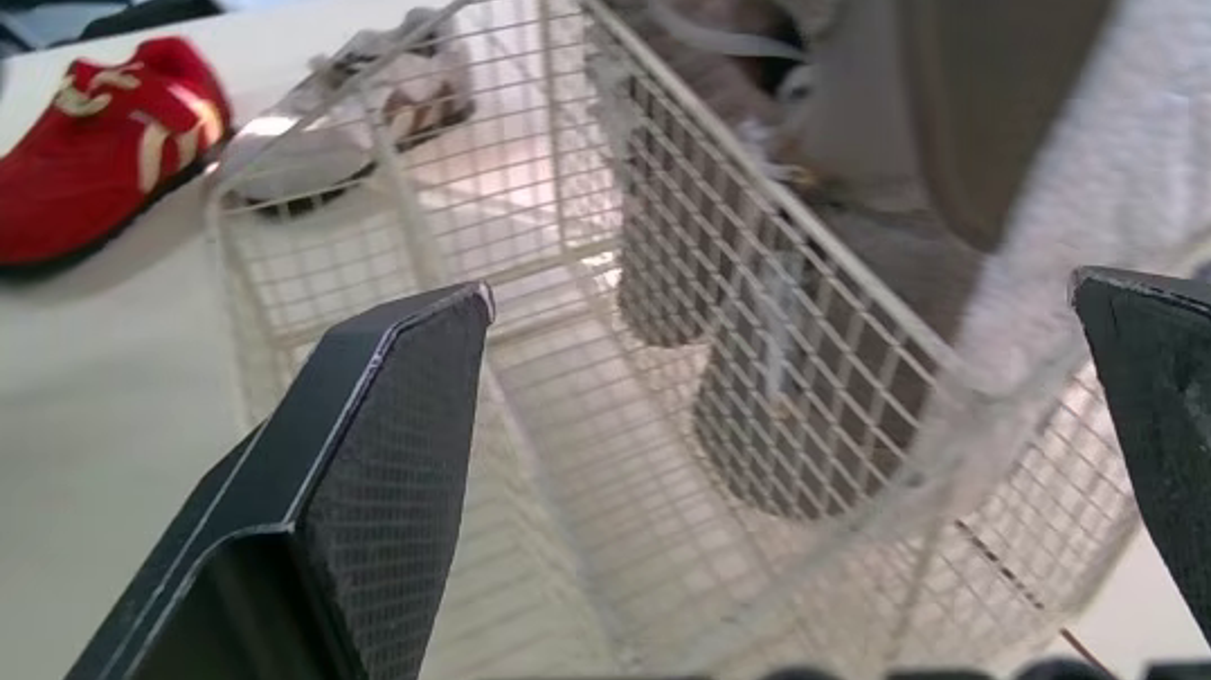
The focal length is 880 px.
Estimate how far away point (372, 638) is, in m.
0.068
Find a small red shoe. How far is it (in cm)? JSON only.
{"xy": [127, 131], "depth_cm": 45.5}
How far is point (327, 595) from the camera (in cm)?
6.3
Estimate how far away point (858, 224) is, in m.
0.178
